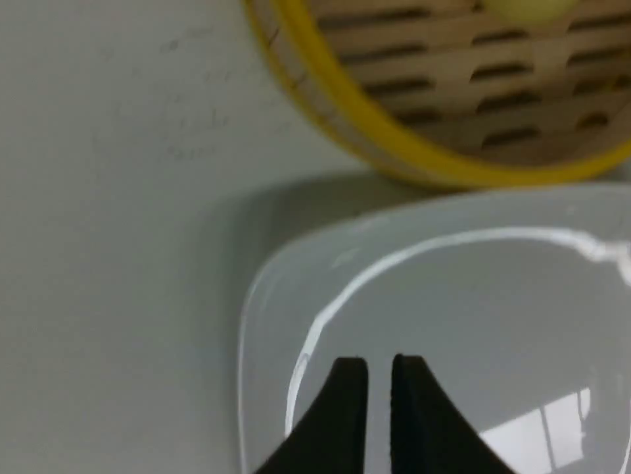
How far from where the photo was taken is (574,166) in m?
0.240

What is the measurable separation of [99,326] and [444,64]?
0.618 feet

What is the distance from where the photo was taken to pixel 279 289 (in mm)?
266

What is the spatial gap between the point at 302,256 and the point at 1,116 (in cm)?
13.3

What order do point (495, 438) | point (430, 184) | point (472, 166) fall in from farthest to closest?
1. point (495, 438)
2. point (430, 184)
3. point (472, 166)

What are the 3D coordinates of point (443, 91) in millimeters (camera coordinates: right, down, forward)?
(56, -64, 259)

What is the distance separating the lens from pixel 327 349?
279 millimetres

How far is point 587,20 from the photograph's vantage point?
0.273 m

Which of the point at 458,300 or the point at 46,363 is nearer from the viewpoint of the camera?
the point at 46,363

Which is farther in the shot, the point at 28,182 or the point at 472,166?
the point at 28,182

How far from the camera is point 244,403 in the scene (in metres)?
0.270

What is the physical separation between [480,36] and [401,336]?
144 mm

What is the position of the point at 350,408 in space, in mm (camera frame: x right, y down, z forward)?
(5, 27, 92)

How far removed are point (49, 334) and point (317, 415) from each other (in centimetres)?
20.3

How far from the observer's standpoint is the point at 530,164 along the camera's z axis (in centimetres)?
26.1

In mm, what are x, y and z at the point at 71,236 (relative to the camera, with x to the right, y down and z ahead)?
(-102, 0, 258)

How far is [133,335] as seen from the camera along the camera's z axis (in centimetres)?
26.7

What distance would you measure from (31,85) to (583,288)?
278 mm

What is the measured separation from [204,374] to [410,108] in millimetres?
151

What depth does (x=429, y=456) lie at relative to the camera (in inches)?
3.09

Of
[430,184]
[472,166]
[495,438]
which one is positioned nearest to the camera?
[472,166]

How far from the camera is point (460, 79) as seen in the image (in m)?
0.261

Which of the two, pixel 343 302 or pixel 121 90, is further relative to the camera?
pixel 343 302
